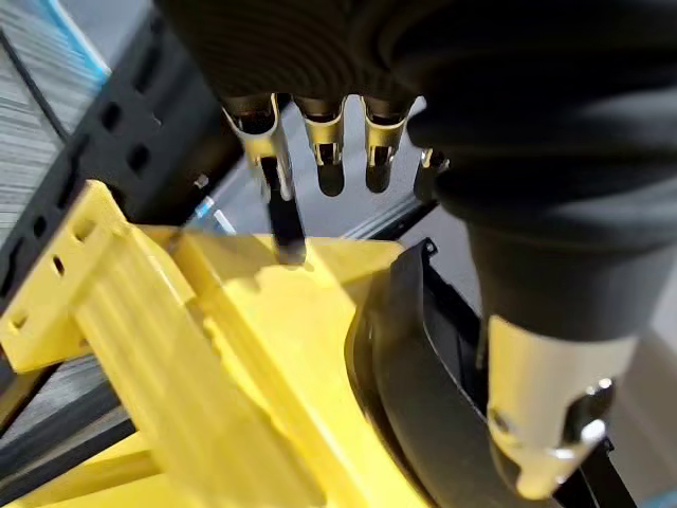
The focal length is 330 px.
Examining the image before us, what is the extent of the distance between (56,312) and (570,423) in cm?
17.3

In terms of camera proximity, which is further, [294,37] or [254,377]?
[254,377]

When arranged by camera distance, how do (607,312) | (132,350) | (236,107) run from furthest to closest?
(132,350) > (236,107) > (607,312)

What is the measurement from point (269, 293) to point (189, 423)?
0.053m

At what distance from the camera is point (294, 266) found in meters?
0.163

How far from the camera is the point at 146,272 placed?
0.117 meters

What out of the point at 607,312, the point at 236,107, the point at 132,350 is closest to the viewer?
the point at 607,312

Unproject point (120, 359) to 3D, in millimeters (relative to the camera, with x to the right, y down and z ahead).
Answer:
(-83, 31, 122)

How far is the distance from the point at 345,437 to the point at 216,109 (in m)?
0.122

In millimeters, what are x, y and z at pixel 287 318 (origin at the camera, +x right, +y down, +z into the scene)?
(-24, 18, 135)

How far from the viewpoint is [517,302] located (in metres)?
0.060

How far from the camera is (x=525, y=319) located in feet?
0.199

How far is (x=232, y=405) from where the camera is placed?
10.8 centimetres

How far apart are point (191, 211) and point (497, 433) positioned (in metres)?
0.135

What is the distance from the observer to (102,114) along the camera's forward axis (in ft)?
0.429

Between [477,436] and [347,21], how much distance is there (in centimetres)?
14.3

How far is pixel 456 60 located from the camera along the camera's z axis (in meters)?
0.050

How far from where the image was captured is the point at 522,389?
68 millimetres

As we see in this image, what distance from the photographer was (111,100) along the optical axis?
129 mm

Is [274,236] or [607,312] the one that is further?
[274,236]

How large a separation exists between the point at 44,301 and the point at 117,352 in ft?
0.138

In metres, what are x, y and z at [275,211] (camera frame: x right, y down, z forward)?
(-0.028, -0.025, 0.133)

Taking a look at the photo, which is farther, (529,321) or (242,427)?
(242,427)
